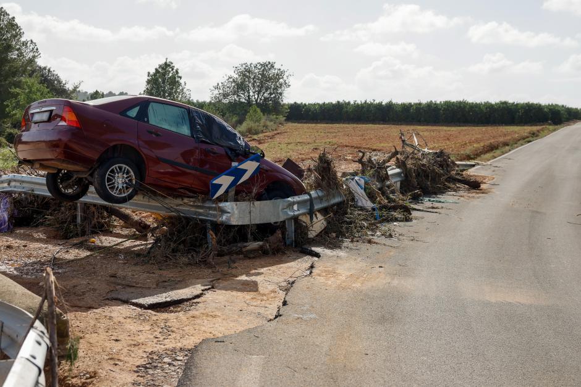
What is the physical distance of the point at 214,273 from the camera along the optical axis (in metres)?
7.45

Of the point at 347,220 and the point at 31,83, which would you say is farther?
the point at 31,83

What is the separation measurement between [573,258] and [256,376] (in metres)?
6.76

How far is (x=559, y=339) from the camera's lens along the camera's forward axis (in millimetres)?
5203

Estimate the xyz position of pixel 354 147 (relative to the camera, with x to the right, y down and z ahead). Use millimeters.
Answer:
(4031, -2921, 33812)

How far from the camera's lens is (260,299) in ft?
20.7

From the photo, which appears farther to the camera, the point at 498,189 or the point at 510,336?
the point at 498,189

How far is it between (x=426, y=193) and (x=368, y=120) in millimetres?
64985

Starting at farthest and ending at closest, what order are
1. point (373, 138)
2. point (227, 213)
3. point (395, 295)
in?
point (373, 138) → point (227, 213) → point (395, 295)

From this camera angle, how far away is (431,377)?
4266 millimetres

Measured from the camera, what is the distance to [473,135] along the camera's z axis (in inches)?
1794

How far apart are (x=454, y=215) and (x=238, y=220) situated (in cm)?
662

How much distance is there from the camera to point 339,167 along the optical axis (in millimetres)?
21000

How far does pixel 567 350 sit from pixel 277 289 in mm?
3248

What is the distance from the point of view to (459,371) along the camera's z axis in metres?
4.38

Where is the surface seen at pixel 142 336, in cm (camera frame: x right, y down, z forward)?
(-136, 131, 491)

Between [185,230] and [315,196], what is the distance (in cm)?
257

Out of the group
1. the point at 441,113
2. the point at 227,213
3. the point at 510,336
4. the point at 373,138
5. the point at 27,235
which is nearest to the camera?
the point at 510,336

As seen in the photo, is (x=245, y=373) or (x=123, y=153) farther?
(x=123, y=153)

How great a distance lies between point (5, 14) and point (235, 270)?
65284 mm

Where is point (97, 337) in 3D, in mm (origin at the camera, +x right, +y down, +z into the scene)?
(-1713, 1287, 4773)

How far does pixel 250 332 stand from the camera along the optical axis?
5.14 meters

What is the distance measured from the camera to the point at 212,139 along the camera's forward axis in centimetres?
847
